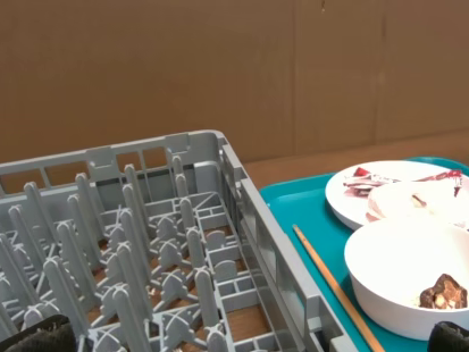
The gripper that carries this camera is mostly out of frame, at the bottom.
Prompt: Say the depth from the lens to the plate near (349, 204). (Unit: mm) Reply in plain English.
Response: The plate near (349, 204) appears at a camera distance of 456 millimeters.

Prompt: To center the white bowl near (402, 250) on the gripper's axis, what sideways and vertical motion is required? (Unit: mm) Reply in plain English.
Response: The sideways and vertical offset from the gripper's axis to the white bowl near (402, 250) is 137 millimeters to the right and 115 millimeters down.

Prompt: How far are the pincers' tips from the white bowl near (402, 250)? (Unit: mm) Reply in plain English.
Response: From the end effector fingertips to the white bowl near (402, 250) it is 281 millimeters.

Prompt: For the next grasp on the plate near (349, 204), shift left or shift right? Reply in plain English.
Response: To line up with the plate near (349, 204), the gripper must shift right.

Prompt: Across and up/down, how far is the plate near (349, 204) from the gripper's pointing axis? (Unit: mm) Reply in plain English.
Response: The alignment correction needed for the plate near (349, 204) in the end effector's frame is 117 millimeters to the right and 129 millimeters down.

